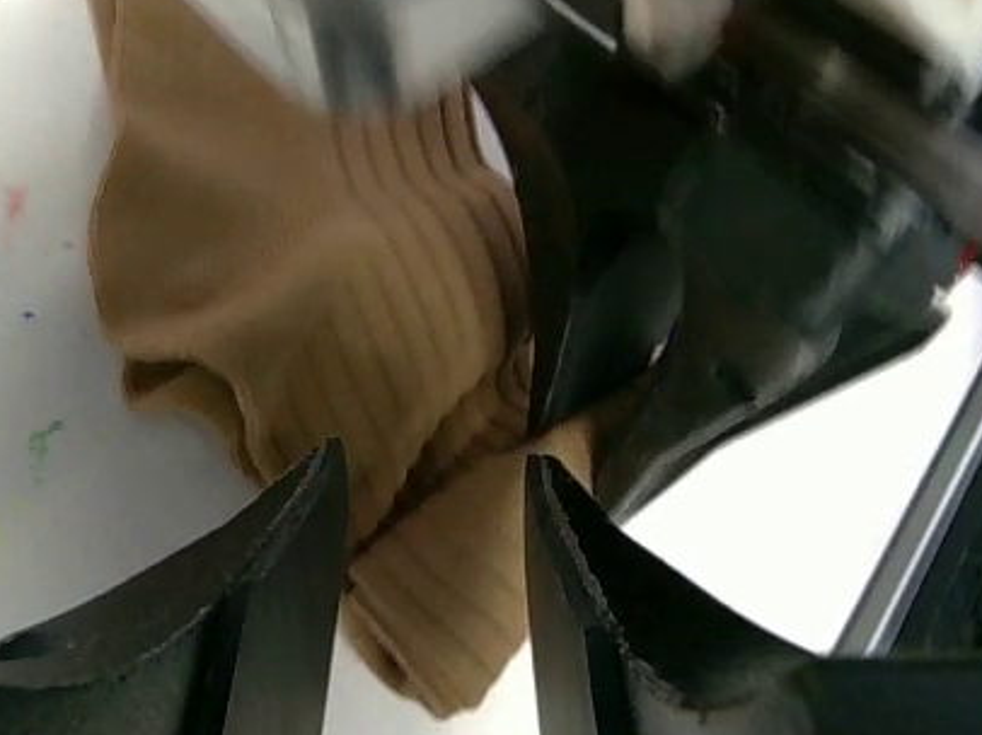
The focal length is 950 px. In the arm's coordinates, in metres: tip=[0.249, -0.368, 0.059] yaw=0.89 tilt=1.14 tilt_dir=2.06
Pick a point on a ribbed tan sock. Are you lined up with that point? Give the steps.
Ribbed tan sock: pixel (310, 279)
Going straight down, the gripper lands at: (284, 468)
Gap right in the picture ≈ -0.004 m
Gap up in the picture ≈ 0.035 m
Picture right, in the arm's axes = (cos(yaw), sin(yaw)) = (cos(0.89), sin(0.89)) = (0.629, 0.777)
Picture up, in the arm's axes = (-sin(yaw), cos(yaw)) = (-0.777, 0.629)
Move = gap right × picture right + gap up × picture up = -0.004 × (0.629, 0.777) + 0.035 × (-0.777, 0.629) = (-0.030, 0.019) m
New position = tip + move = (0.249, -0.368) + (-0.030, 0.019) = (0.219, -0.349) m
Length of the move = √((-0.030)² + 0.019²) = 0.036 m
Lined up (within 0.02 m)? 0.036 ≥ 0.02, so no
